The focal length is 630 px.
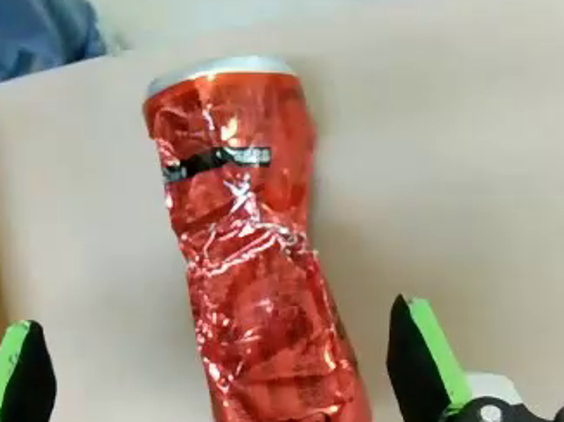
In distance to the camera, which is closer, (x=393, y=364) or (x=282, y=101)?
(x=393, y=364)

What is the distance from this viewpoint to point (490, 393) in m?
0.111

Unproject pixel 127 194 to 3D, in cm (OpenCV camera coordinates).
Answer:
(-5.5, -0.6, 22.2)

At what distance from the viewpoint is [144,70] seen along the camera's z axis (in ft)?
0.724

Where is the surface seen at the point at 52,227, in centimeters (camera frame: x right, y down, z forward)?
(-8.5, 0.7, 22.4)

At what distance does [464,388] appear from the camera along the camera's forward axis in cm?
11.2

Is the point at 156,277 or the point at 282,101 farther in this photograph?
the point at 156,277

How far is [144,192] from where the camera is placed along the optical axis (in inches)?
8.72

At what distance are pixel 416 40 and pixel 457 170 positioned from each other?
0.047 metres

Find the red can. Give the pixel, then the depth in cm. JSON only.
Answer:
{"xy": [253, 268], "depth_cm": 17.7}

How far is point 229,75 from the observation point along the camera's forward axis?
0.174 m

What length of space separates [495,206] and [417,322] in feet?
0.325

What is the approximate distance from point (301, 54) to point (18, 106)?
0.109 m

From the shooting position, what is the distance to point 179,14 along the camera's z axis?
3.590 ft

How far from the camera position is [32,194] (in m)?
0.224

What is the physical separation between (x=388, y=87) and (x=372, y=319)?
8.0 centimetres

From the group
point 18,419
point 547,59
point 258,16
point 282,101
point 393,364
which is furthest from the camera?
point 258,16

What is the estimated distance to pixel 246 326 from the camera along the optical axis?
0.576ft
